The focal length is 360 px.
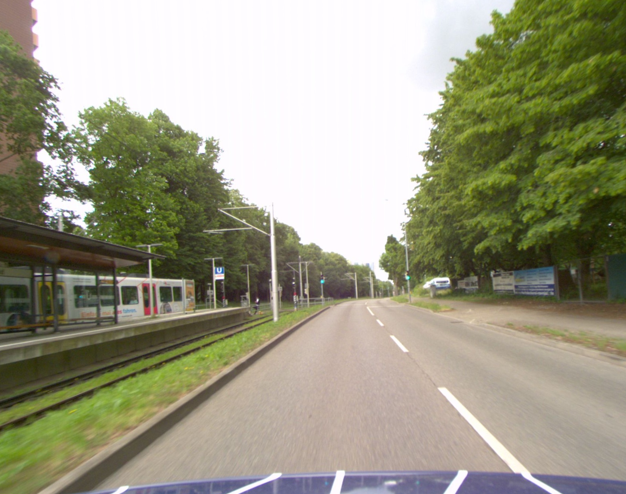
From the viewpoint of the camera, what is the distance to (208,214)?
43570 mm

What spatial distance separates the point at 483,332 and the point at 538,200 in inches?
181

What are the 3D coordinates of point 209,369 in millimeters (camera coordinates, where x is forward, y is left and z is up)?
(7187, 2056, -2465)

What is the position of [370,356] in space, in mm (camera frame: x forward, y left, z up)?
(8459, -1433, -2673)

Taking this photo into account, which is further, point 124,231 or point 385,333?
point 124,231

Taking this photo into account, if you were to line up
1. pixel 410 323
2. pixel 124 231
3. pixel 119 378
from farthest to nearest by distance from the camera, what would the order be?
pixel 124 231 > pixel 410 323 > pixel 119 378

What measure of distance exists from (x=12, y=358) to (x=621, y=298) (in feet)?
64.5

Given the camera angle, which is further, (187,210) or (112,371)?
(187,210)

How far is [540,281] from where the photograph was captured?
19.7 metres

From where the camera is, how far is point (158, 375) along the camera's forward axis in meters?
9.50

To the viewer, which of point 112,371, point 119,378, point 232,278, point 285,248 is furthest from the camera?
point 285,248

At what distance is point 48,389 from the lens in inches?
381

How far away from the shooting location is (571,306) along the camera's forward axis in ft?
52.2

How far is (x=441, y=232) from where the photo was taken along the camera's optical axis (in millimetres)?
19903

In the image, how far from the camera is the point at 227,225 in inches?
1926

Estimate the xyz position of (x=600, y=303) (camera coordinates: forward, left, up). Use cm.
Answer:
(1456, -1253, -243)

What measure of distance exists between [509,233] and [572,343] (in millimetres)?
4553

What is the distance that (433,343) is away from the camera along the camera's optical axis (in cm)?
988

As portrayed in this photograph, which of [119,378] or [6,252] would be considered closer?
[119,378]

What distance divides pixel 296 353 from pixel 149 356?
23.0ft

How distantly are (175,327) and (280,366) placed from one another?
35.8 feet

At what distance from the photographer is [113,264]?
15.8 meters

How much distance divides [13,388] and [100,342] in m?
2.61
